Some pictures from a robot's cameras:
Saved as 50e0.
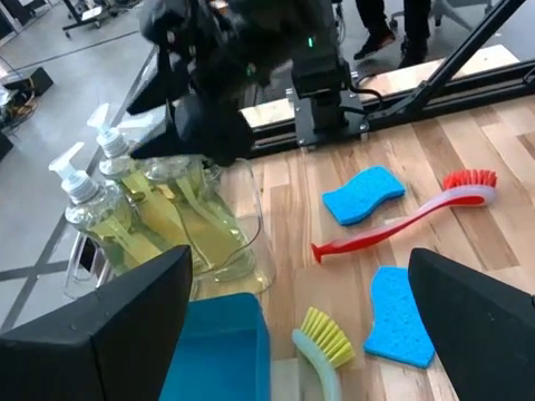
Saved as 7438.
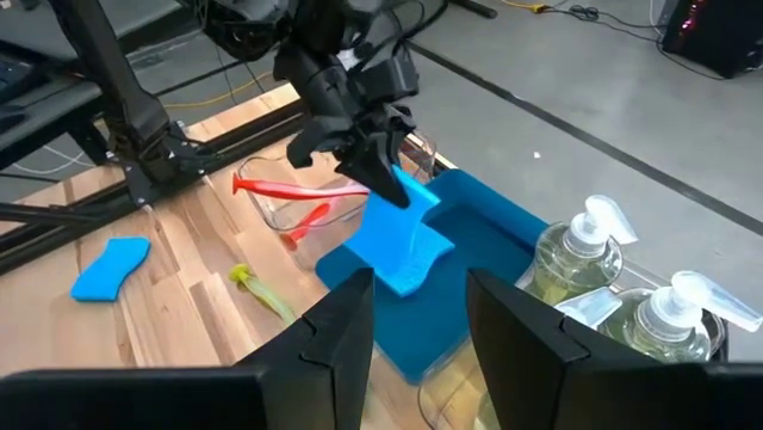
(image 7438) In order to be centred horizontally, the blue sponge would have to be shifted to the right.
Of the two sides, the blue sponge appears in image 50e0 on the right.
